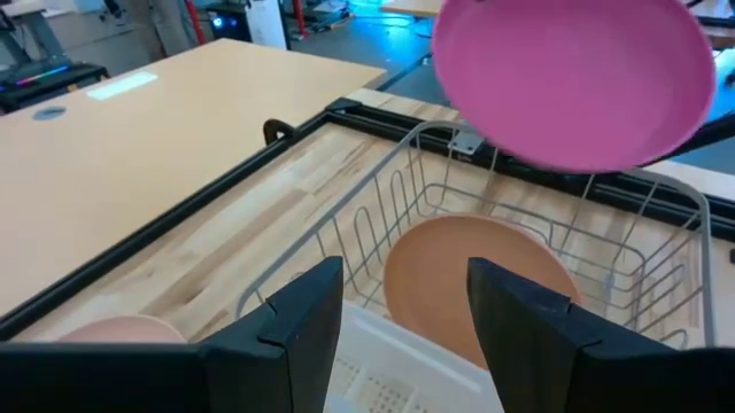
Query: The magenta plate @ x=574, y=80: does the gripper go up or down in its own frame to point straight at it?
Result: up
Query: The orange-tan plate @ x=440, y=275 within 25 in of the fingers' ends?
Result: yes
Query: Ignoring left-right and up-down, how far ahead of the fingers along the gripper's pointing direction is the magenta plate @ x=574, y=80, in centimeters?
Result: around 19.8 cm
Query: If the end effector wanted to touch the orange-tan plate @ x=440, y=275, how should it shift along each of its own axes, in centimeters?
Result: right by 5.6 cm; down by 12.7 cm; forward by 21.9 cm
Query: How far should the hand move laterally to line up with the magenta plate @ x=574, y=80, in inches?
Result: right by 5.6 in
